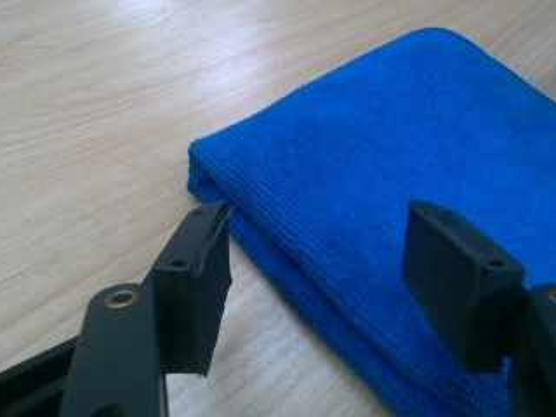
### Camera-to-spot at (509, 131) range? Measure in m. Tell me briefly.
Close to 0.168 m.

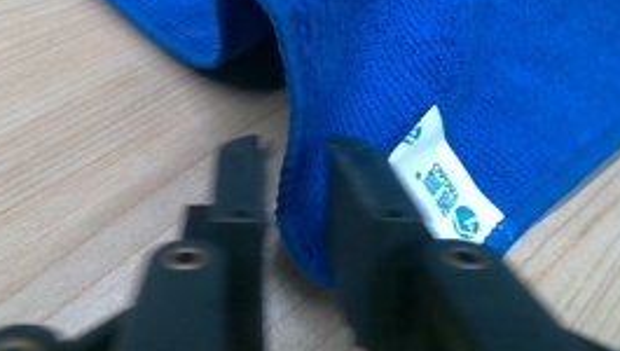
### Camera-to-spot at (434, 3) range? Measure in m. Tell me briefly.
Close to 0.136 m.

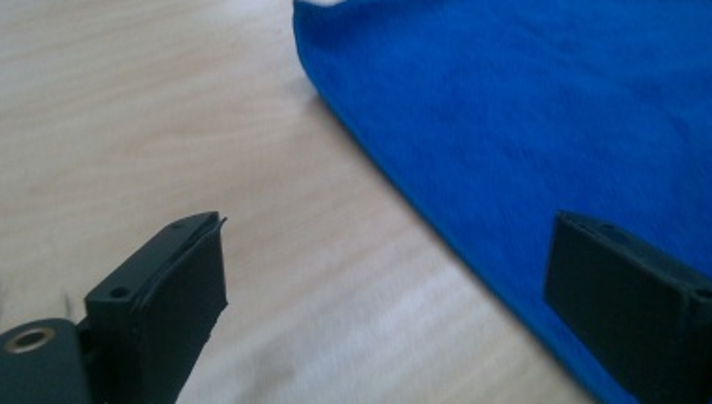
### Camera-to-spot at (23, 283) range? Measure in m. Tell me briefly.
Close to 0.142 m.

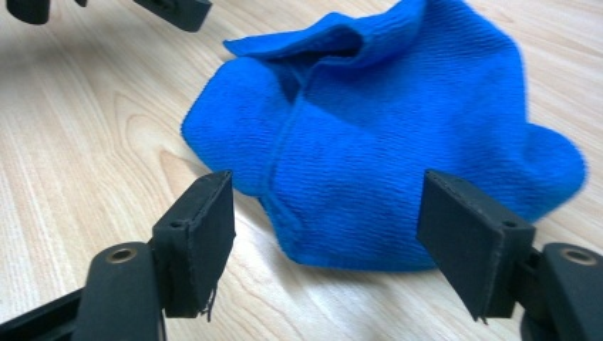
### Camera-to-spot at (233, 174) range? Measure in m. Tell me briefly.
Close to 0.150 m.

